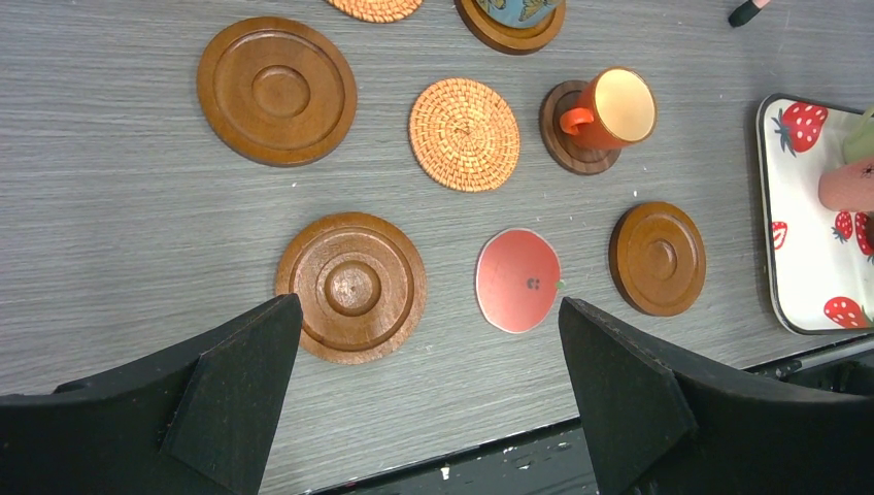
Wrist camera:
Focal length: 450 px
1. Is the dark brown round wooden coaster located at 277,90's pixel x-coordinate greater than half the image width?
No.
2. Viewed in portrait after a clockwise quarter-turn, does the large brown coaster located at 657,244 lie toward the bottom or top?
Bottom.
